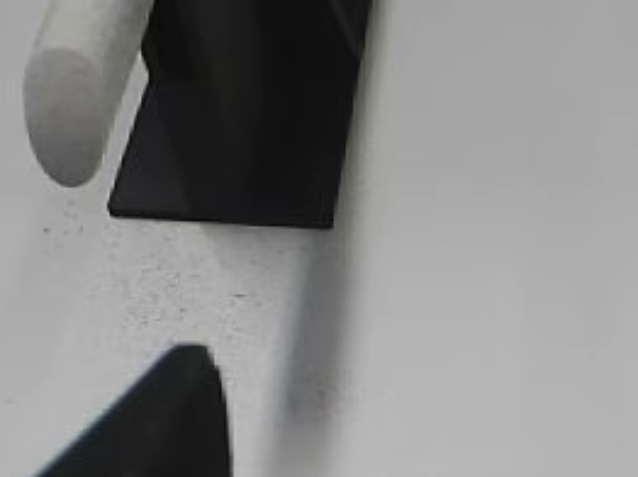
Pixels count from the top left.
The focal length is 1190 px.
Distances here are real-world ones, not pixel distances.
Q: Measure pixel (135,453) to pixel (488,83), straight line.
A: 14.4 in.
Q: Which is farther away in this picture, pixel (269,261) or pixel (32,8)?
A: Pixel (32,8).
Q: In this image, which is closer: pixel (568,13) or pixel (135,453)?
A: Pixel (135,453).
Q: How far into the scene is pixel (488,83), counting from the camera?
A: 17.6 in.
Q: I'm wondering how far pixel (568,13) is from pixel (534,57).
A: 1.1 in.
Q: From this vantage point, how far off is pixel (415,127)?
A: 17.3 in.
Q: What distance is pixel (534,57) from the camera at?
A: 17.8 in.
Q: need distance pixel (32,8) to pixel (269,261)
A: 6.3 in.
